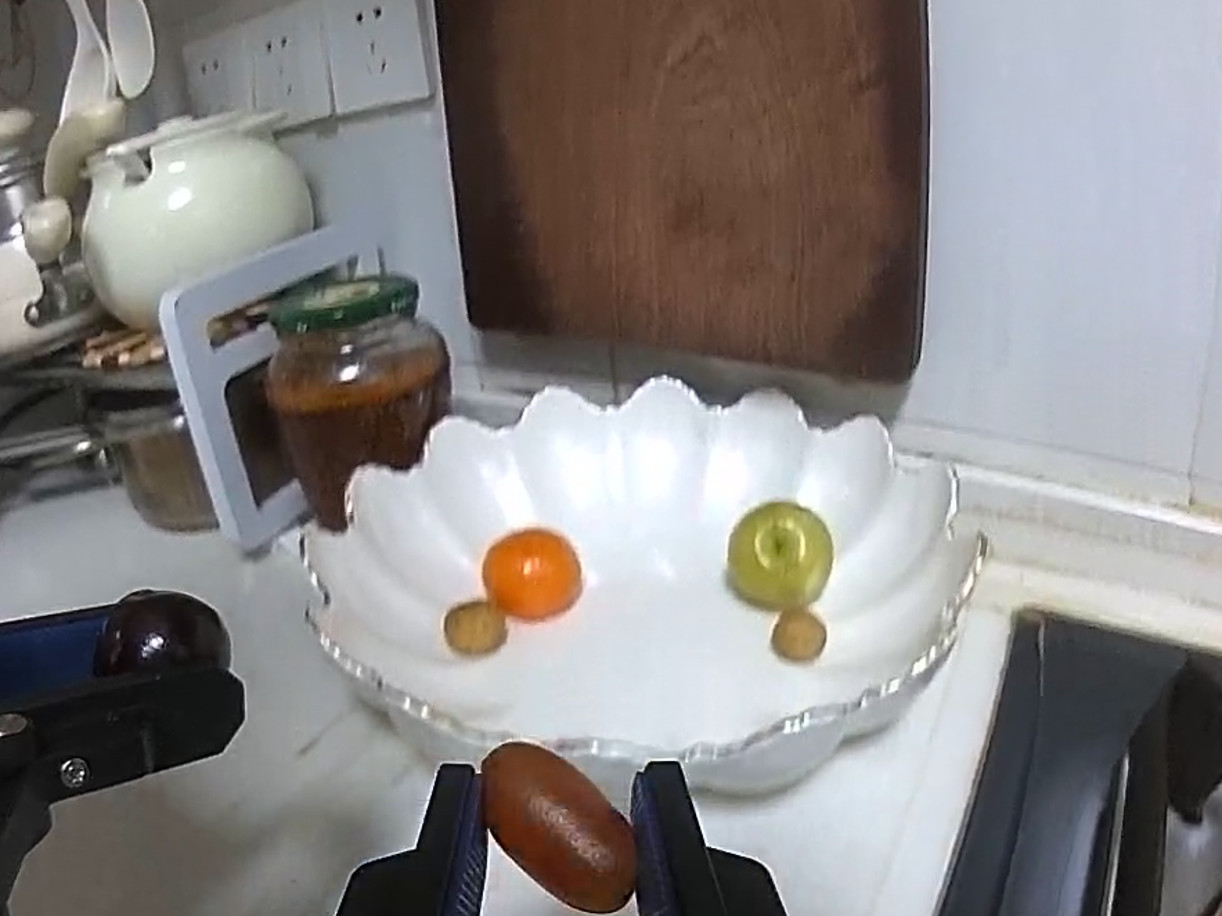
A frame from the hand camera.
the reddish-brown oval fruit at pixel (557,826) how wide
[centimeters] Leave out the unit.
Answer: 1.5
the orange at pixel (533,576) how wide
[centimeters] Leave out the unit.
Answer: 4.5
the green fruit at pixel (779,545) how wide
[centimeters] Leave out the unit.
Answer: 4.6
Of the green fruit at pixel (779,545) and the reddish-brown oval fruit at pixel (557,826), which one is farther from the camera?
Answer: green fruit
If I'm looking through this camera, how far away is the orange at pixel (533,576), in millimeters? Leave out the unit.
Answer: 382
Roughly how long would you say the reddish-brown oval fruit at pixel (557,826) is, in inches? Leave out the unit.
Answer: 1.1
